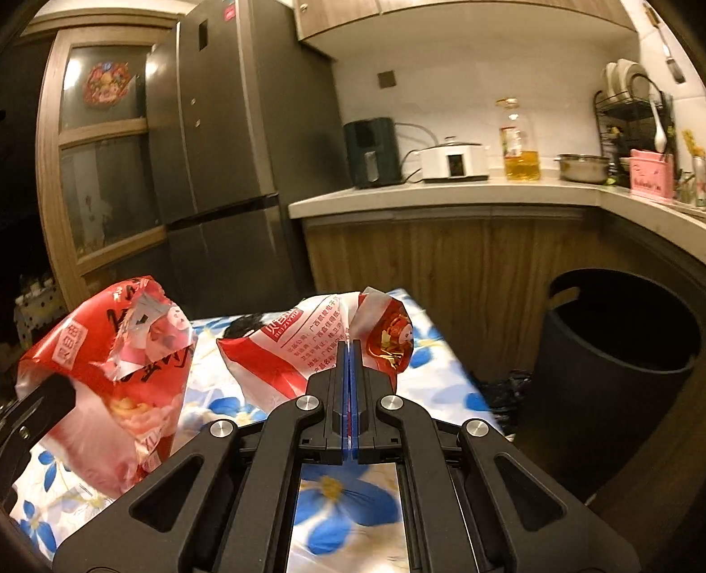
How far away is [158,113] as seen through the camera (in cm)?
80.3

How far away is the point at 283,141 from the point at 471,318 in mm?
865

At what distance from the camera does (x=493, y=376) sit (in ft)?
2.84

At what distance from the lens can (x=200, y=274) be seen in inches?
41.49

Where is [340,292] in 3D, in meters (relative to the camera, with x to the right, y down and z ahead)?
(-0.045, 0.021, 0.971)

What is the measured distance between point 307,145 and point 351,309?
3.362 feet

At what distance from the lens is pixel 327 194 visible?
108.5 cm

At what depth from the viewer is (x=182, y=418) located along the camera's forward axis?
231mm

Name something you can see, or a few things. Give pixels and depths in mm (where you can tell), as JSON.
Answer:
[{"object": "kitchen counter", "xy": [441, 193], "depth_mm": 687}, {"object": "large bag", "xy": [118, 369]}, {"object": "dark round bin", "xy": [621, 338]}]

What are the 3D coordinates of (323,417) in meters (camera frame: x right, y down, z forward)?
(-0.009, 0.041, 0.078)

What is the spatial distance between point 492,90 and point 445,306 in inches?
39.84

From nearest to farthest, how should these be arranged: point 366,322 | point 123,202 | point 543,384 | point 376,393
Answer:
1. point 376,393
2. point 366,322
3. point 543,384
4. point 123,202

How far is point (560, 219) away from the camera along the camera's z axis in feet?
1.91

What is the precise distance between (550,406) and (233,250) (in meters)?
0.97

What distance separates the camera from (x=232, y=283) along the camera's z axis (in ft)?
3.22

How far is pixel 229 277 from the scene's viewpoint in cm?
97.3

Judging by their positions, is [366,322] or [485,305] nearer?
[366,322]

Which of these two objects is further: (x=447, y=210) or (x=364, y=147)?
(x=364, y=147)
